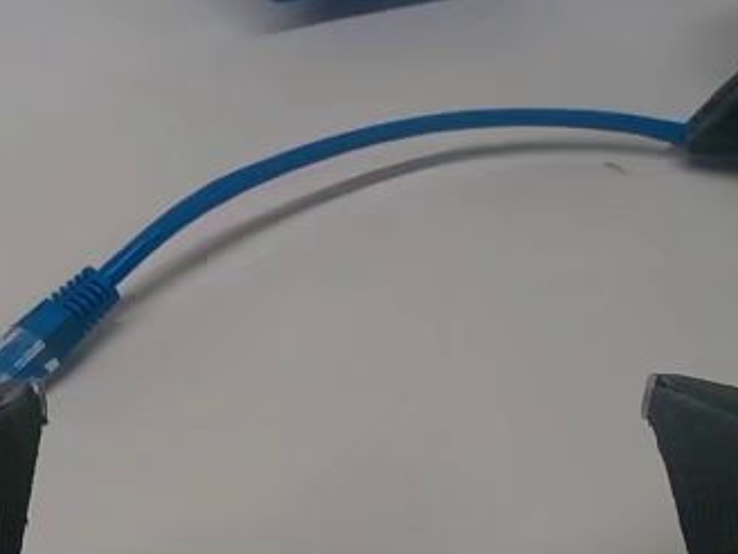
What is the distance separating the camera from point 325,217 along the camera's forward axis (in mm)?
224

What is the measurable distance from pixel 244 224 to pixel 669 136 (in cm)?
11.9

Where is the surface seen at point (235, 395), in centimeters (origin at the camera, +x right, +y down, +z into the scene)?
(-2.8, 2.5, 18.3)

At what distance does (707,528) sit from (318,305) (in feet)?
0.402

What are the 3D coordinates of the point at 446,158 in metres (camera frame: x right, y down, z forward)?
(0.020, -0.032, 0.244)

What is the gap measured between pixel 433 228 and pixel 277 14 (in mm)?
110

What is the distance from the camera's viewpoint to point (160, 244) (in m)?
0.203

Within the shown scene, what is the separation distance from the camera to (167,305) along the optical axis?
0.200 meters

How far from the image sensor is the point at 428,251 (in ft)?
0.717

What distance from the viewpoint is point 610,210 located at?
0.235 metres

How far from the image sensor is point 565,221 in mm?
231

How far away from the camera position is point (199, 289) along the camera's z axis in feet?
0.668

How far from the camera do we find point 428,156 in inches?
9.63

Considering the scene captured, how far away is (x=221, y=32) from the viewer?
283 mm

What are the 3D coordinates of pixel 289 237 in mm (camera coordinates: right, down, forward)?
(-20, -9, 218)

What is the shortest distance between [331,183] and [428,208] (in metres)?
0.026

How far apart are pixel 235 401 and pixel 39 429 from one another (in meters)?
0.085

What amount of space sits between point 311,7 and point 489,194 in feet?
0.340
